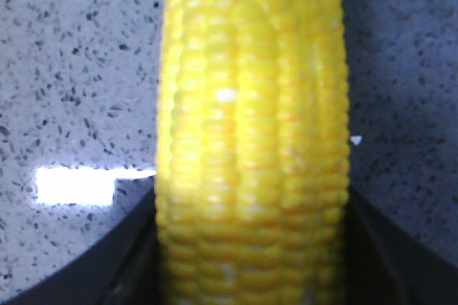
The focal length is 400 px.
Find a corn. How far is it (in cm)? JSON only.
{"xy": [252, 157], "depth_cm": 7.7}
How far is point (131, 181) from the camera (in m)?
0.135
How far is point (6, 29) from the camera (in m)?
0.135
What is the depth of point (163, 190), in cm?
8.4
